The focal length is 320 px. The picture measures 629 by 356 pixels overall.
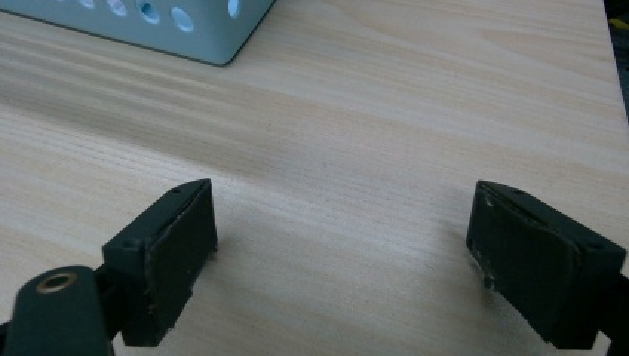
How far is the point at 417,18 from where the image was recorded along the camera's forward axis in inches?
6.13

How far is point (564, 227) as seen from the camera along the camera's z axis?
0.208 ft

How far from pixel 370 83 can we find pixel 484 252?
0.267 feet

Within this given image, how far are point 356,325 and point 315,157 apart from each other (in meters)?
0.057

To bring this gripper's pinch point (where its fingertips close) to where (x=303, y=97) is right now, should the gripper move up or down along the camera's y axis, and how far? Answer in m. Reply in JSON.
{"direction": "up", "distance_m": 0.039}

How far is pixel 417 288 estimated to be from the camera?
0.096 meters

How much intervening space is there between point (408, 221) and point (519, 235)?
0.039 m

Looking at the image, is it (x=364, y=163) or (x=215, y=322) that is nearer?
(x=215, y=322)

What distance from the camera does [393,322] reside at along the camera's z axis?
0.091 metres

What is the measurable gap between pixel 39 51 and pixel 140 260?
5.75 inches

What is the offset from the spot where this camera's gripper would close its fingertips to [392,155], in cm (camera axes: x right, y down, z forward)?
(2.0, -1.5, 0.6)

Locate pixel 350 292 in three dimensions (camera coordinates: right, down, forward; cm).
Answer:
(1.1, 3.4, 9.5)

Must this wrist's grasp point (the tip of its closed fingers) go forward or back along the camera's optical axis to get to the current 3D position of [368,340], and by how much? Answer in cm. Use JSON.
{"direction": "back", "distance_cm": 2.3}

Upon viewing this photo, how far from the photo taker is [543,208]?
0.234 ft

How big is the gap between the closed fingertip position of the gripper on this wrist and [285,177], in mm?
20

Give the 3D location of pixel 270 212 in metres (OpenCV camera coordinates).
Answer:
(-0.014, 0.012, 0.107)

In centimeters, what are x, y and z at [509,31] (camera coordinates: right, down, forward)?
(9.2, -6.9, 15.1)

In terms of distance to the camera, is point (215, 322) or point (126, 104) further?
point (126, 104)

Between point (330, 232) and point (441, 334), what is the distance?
0.141 ft

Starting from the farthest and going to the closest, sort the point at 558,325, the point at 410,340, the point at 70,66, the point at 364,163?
the point at 70,66
the point at 364,163
the point at 410,340
the point at 558,325

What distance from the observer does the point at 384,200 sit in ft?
0.360

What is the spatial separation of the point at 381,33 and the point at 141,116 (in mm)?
112

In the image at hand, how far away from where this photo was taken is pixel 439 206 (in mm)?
108

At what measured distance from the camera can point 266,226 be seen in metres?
0.105

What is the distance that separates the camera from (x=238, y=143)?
0.396 ft

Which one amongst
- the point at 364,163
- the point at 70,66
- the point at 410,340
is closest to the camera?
the point at 410,340
